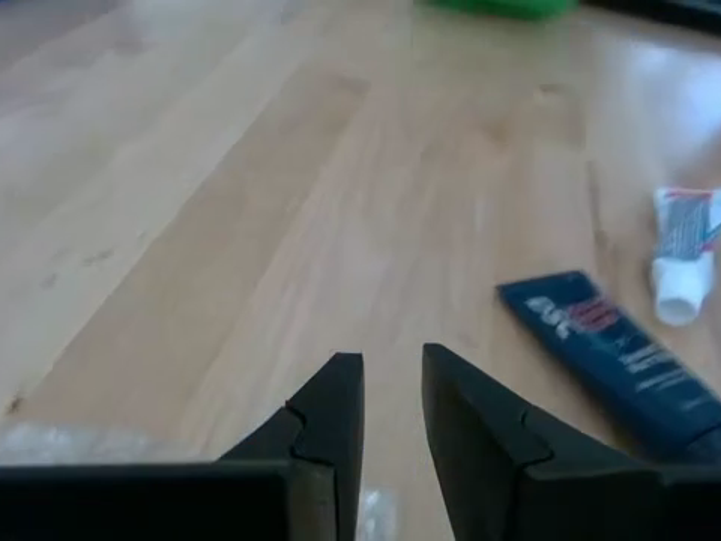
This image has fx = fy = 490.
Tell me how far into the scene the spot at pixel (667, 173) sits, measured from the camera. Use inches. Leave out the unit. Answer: 12.0
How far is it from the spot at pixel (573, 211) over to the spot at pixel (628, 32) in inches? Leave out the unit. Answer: 12.8
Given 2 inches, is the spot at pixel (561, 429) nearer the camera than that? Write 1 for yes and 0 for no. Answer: 0
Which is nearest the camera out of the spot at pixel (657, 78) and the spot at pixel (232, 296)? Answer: spot at pixel (232, 296)
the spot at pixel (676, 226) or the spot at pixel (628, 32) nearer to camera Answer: spot at pixel (676, 226)
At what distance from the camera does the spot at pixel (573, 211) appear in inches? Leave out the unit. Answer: 10.3
